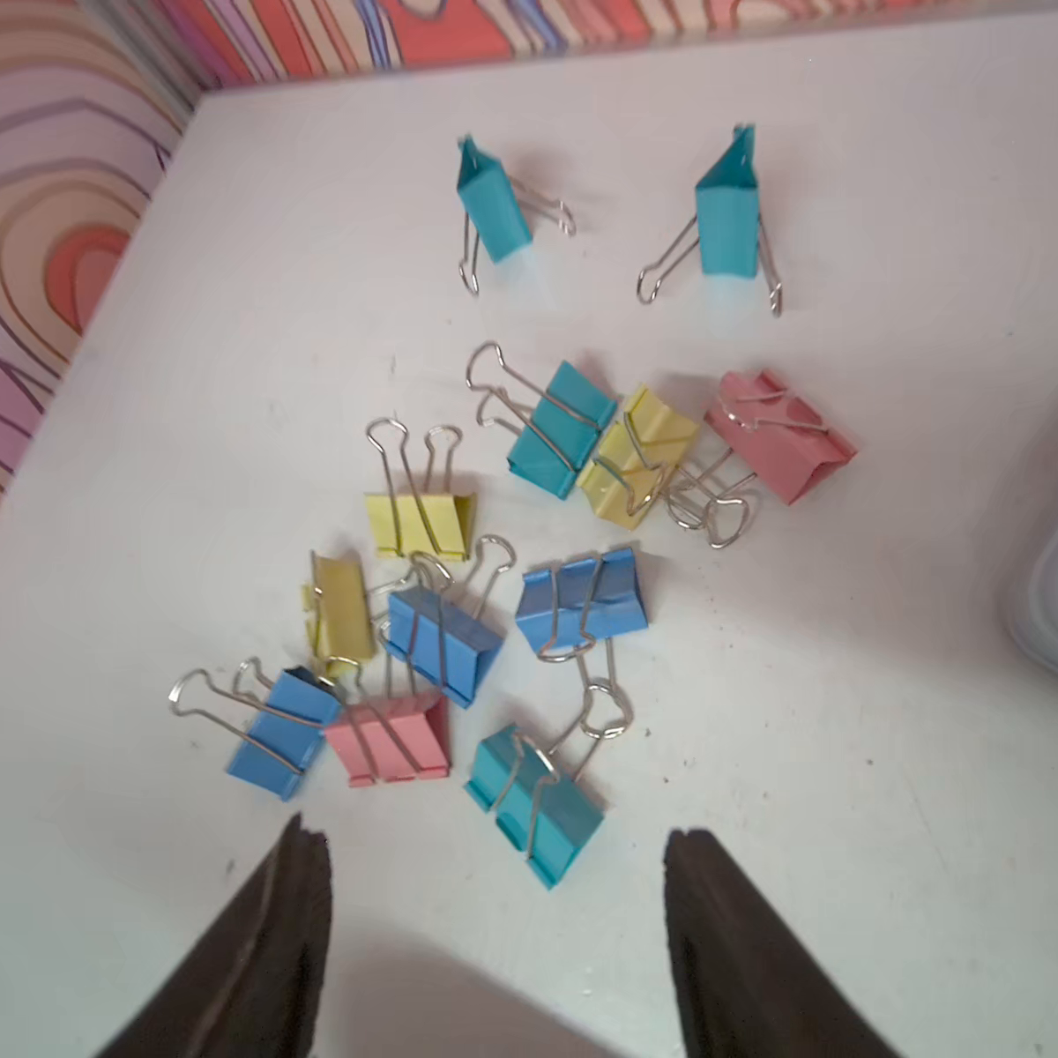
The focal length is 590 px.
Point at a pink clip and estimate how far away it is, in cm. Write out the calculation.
Location: (779, 435)
Opposite edges: (720, 381), (823, 479)
Apparent size = sqrt((823 - 720)**2 + (479 - 381)**2) = 142 px
True size ~ 5.4 cm
Distance from the camera = focal length * true size / apparent size = 590 * 5.4 / 142 = 22.4 cm
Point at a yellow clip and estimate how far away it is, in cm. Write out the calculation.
Location: (662, 428)
Opposite edges: (598, 515), (670, 407)
Apparent size = sqrt((670 - 598)**2 + (515 - 407)**2) = 130 px
True size ~ 5.2 cm
Distance from the camera = focal length * true size / apparent size = 590 * 5.2 / 130 = 23.6 cm
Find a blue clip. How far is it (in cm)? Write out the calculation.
Location: (579, 607)
Opposite edges: (516, 622), (639, 592)
Apparent size = sqrt((639 - 516)**2 + (622 - 592)**2) = 127 px
True size ~ 5.2 cm
Distance from the camera = focal length * true size / apparent size = 590 * 5.2 / 127 = 24.2 cm
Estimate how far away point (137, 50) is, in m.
0.51
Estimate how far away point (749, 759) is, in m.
0.22
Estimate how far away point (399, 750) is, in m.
0.26
